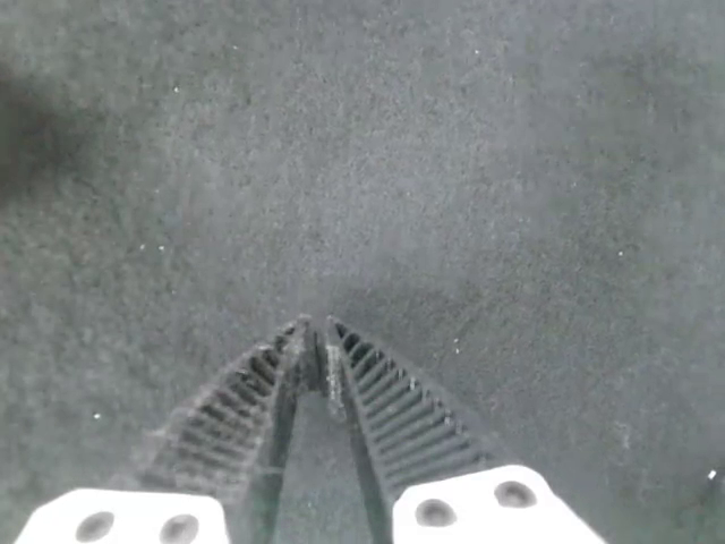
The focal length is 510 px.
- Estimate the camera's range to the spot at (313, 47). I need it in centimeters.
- Roughly 13.6 centimeters.
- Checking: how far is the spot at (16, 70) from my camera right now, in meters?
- Roughly 0.127 meters.
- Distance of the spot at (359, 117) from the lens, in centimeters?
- Roughly 13.7 centimeters.
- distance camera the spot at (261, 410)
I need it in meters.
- Roughly 0.093 meters.
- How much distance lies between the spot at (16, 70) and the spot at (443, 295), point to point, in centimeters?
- Roughly 12.2 centimeters.
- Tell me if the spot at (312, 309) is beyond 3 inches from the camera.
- Yes.
